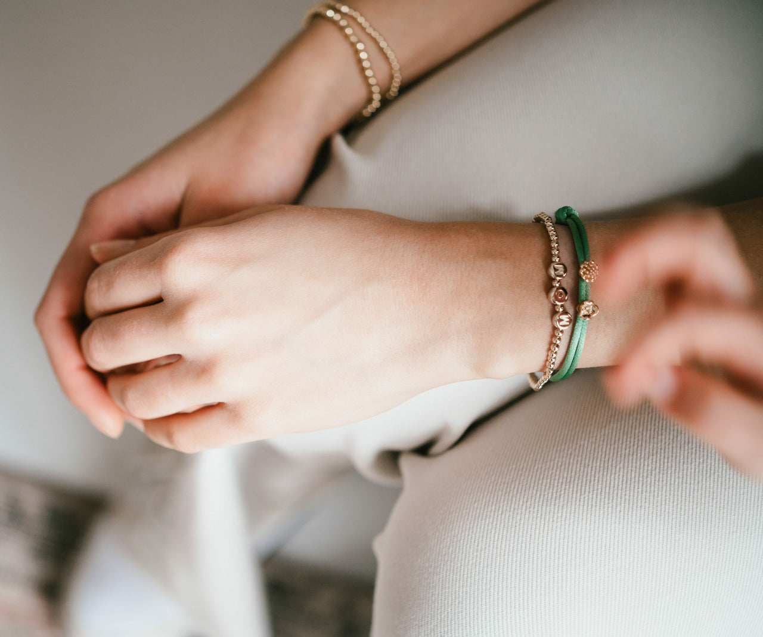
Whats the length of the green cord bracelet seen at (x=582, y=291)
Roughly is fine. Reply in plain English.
From one end to the other, the green cord bracelet seen at (x=582, y=291) is roughly 0.06 m.
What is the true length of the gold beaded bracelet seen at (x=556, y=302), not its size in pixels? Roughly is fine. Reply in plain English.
At full length, the gold beaded bracelet seen at (x=556, y=302) measures close to 0.06 m.
